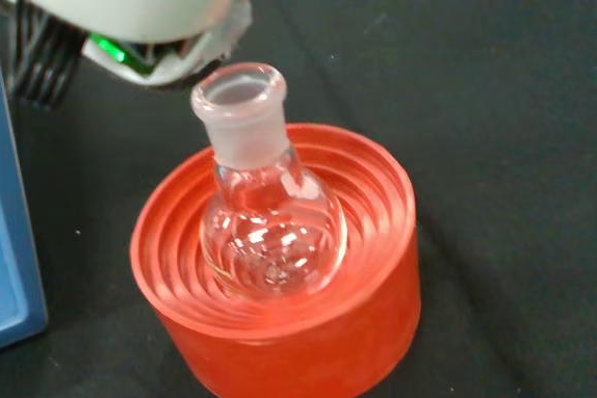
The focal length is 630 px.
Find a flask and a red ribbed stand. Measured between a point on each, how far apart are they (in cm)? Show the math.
Flask: at (271, 228), depth ≈ 20.0 cm
Red ribbed stand: at (300, 355), depth ≈ 18.6 cm
Gap in the image plane ≈ 3.9 cm
Depth gap = 20.0 − 18.6 = 1.4 cm
Distance = √(gap in the image plane² + depth gap²) = √(3.9² + 1.4²) = 4.1 cm
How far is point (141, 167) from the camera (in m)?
0.319
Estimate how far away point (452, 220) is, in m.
0.253
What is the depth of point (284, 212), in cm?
19.8
